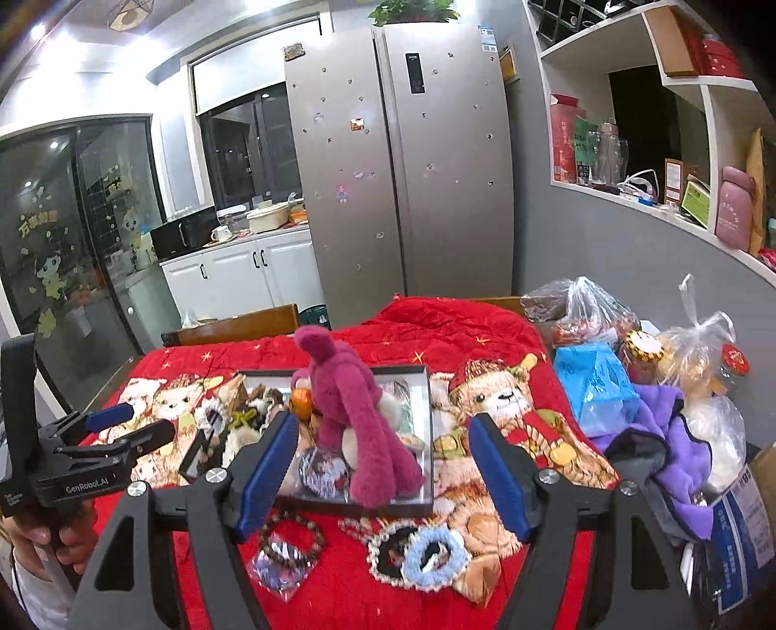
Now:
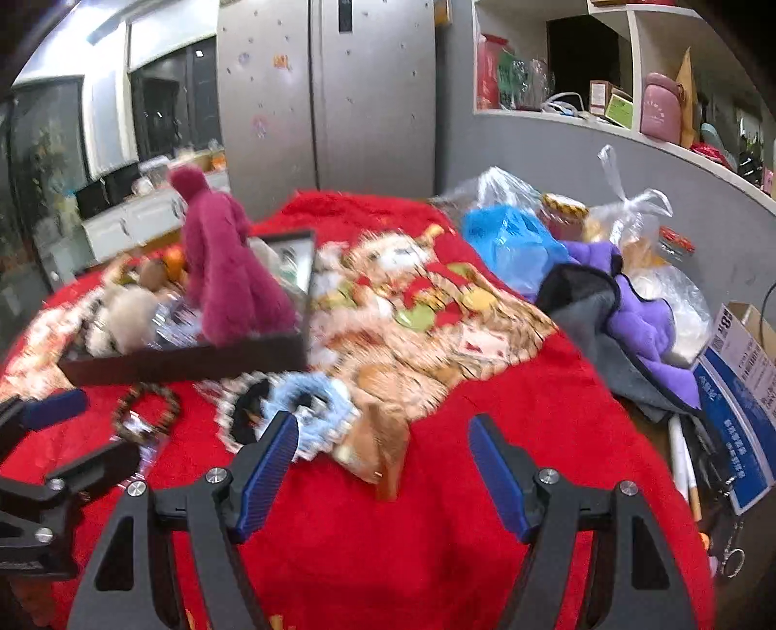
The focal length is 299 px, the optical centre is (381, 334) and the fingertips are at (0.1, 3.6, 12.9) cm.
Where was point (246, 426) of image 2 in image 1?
[390, 563]
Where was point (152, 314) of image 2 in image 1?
[297, 467]
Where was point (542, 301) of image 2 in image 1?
[611, 452]
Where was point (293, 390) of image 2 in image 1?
[427, 543]
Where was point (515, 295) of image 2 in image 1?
[591, 448]
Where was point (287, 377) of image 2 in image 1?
[421, 531]
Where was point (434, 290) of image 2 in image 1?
[529, 442]
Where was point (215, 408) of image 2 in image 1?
[358, 544]
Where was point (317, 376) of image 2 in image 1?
[441, 529]
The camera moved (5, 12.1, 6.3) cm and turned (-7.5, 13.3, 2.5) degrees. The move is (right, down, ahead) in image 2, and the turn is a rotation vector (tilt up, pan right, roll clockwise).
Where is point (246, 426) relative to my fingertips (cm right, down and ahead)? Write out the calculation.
In image 1: (390, 563)
Lens distortion: too large to triangulate
Estimated depth ≈ 16.9 cm
Right of the camera ≈ -8.6 cm
Down from the camera ≈ 5.8 cm
From the fingertips = (right, down, depth) − fingertips = (-8.6, 5.8, 16.9) − (0.1, 3.6, 12.9) = (-8.7, 2.2, 4.0) cm
Would closing now pinch that exact spot? no
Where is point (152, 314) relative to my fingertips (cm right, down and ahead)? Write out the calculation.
In image 1: (297, 467)
Lens distortion: too large to triangulate
Estimated depth ≈ 19.4 cm
Right of the camera ≈ -19.1 cm
Down from the camera ≈ -1.6 cm
From the fingertips = (right, down, depth) − fingertips = (-19.1, -1.6, 19.4) − (0.1, 3.6, 12.9) = (-19.2, -5.2, 6.5) cm
Would closing now pinch that exact spot? no
